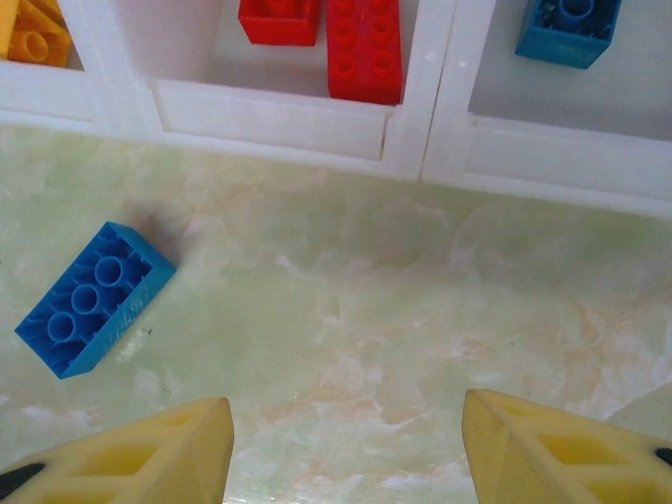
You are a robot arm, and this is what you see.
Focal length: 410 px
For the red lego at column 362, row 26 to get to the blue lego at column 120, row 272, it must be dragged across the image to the left.
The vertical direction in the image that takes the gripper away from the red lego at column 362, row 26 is down.
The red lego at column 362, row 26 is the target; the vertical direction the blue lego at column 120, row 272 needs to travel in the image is up.
